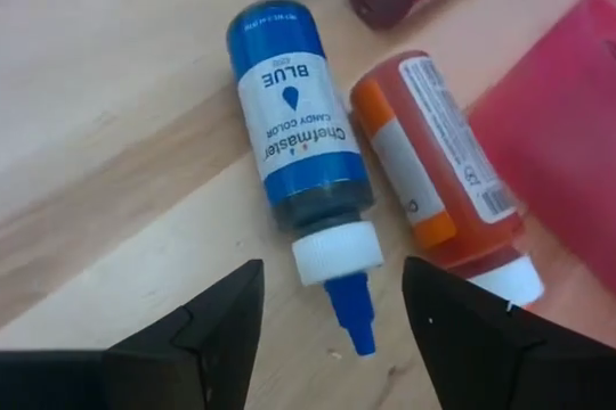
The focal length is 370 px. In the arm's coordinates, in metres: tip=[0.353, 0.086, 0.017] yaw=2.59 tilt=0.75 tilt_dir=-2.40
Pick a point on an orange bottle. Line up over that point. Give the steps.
Orange bottle: at (439, 171)
Where the gripper would land: (337, 273)
Gap right in the picture ≈ 0.036 m
Gap up in the picture ≈ 0.036 m
Picture right, in the arm's axes = (cos(yaw), sin(yaw)) = (cos(2.59), sin(2.59)) = (-0.852, 0.524)
Picture up, in the arm's axes = (-sin(yaw), cos(yaw)) = (-0.524, -0.852)
Move = gap right × picture right + gap up × picture up = 0.036 × (-0.852, 0.524) + 0.036 × (-0.524, -0.852) = (-0.050, -0.012) m
Goal = tip + move = (0.353, 0.086) + (-0.050, -0.012) = (0.303, 0.074) m
Distance to move = √((-0.050)² + (-0.012)²) = 0.051 m
Lined up before the move (within 0.02 m)? 0.051 ≥ 0.02, so no
